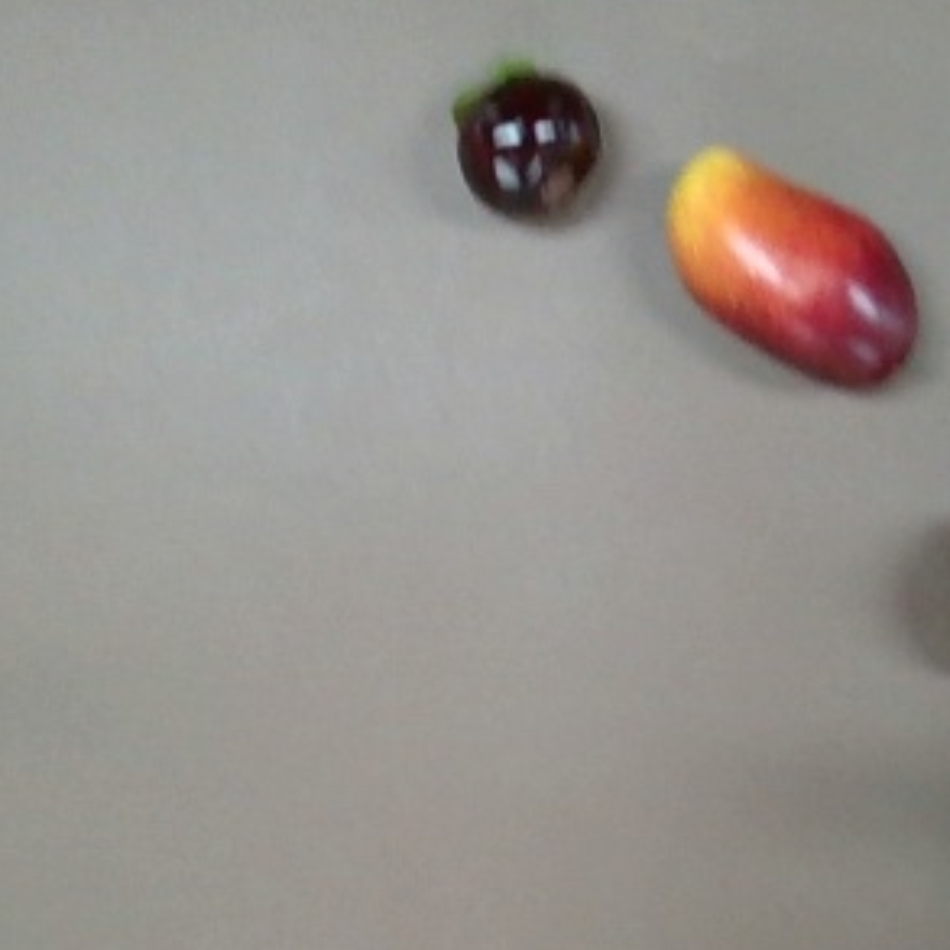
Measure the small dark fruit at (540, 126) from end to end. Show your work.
True size ~ 5.9 cm
Opposite edges: (475, 192), (578, 89)
Size in the image = sqrt((578 - 475)**2 + (192 - 89)**2) = 146 px
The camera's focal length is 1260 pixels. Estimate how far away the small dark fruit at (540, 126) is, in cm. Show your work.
Depth = focal length * true size / size in the image = 1260 * 5.9 / 146 = 50.9 cm
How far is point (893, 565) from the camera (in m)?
0.57
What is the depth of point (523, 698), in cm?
60.4
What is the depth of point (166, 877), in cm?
64.3
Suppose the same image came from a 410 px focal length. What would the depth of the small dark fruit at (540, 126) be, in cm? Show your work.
Depth = focal length * true size / size in the image = 410 * 5.9 / 146 = 16.6 cm
